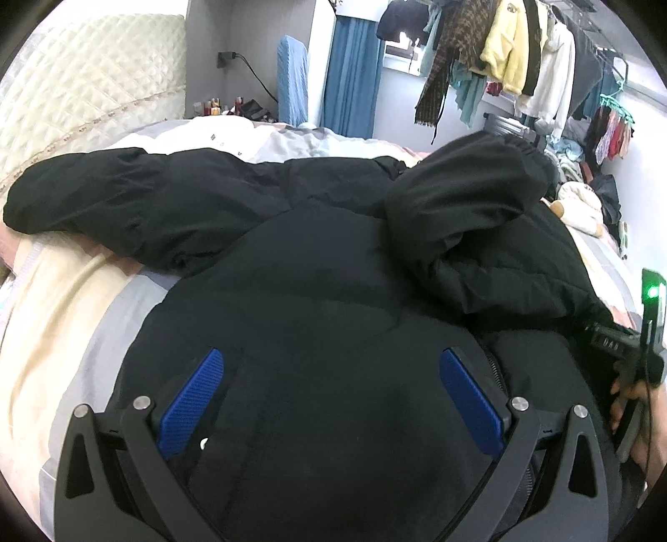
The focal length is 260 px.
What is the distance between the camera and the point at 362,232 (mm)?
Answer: Roughly 285 millimeters
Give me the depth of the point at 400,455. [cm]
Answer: Roughly 11.2 centimeters
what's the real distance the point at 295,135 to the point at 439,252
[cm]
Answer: Roughly 59.9 centimeters
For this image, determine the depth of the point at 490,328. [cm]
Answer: Roughly 19.9 centimeters
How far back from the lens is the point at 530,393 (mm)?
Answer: Roughly 144 millimeters
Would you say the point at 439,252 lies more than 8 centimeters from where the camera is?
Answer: Yes
